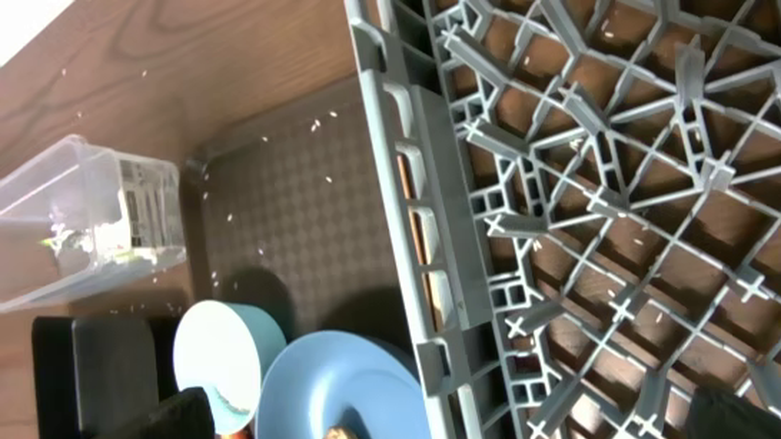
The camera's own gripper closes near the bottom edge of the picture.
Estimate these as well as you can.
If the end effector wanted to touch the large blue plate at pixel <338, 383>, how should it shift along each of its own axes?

10.0 centimetres to the left; 19.3 centimetres down; 24.1 centimetres forward

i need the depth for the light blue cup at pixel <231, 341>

about 43.4 centimetres

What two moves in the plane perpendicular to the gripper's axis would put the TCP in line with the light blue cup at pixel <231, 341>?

21.1 centimetres to the left; 18.3 centimetres down

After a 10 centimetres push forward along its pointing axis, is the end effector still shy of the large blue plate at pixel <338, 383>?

yes

